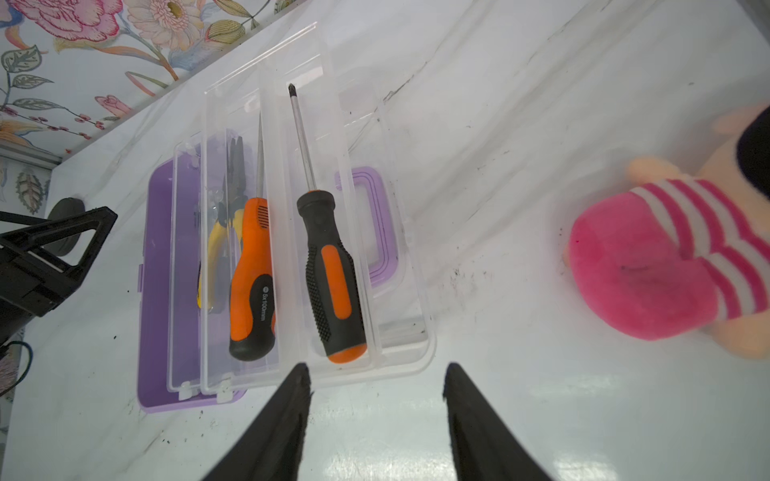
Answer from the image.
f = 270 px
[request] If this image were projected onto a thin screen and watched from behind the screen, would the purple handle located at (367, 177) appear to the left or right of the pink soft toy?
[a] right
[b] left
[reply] a
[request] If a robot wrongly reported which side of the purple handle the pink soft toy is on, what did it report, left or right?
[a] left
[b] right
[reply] a
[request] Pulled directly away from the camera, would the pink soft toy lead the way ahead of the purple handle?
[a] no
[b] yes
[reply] a
